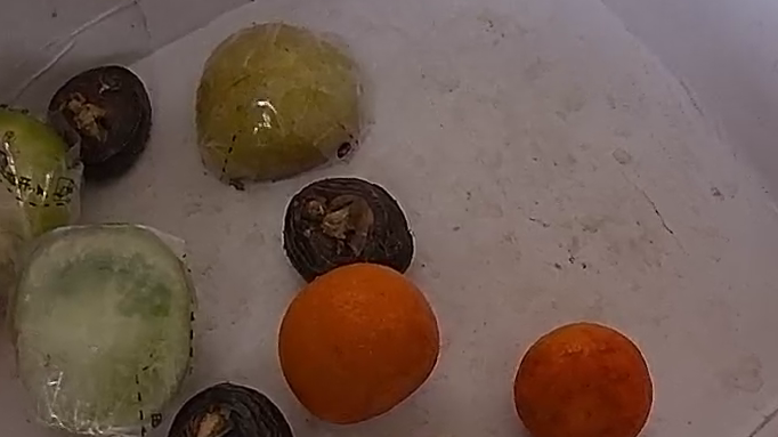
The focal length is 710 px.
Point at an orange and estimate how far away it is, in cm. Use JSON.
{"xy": [361, 337], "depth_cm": 17.7}
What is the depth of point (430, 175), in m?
0.23
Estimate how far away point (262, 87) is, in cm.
21.2
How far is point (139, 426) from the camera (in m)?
0.18
